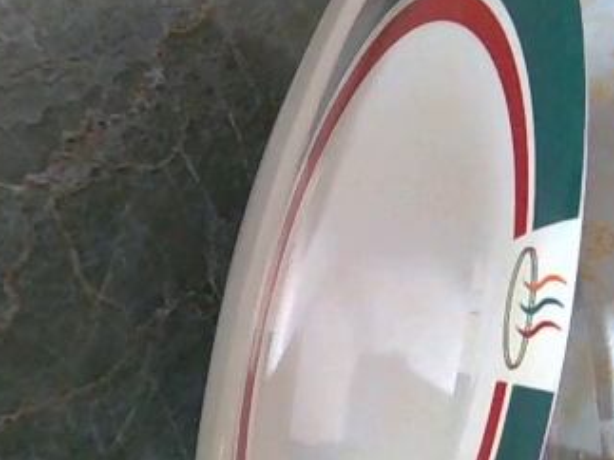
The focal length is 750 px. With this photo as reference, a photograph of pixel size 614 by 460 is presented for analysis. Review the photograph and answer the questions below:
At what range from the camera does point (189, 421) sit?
0.12 meters

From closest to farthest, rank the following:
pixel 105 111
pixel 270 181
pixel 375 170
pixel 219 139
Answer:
pixel 270 181 → pixel 105 111 → pixel 219 139 → pixel 375 170

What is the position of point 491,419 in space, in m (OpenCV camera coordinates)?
(0.050, 0.052, 0.208)

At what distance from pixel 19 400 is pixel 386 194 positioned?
9.2 cm

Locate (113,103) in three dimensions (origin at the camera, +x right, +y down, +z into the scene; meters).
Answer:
(-0.030, -0.019, 0.114)

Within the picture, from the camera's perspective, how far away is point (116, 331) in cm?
11.2

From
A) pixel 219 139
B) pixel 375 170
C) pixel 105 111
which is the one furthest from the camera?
pixel 375 170

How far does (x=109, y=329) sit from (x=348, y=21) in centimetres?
5.6

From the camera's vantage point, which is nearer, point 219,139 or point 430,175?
point 219,139

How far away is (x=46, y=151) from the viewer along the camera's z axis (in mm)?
103

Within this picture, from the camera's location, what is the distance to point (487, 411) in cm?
20.8

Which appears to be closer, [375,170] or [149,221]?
[149,221]

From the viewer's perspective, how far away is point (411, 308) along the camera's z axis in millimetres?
177

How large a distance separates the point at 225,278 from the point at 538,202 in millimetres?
112

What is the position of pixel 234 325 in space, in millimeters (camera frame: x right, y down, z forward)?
(-8, 10, 80)

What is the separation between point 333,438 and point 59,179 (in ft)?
0.27

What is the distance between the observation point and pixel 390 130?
15.8 centimetres

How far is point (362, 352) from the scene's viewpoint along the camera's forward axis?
0.16 metres

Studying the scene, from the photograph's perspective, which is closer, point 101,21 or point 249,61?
point 101,21

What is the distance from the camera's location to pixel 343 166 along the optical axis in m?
0.15

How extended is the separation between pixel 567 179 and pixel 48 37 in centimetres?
15.7

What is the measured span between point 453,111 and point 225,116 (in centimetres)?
6.0

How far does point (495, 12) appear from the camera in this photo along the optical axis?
166 millimetres
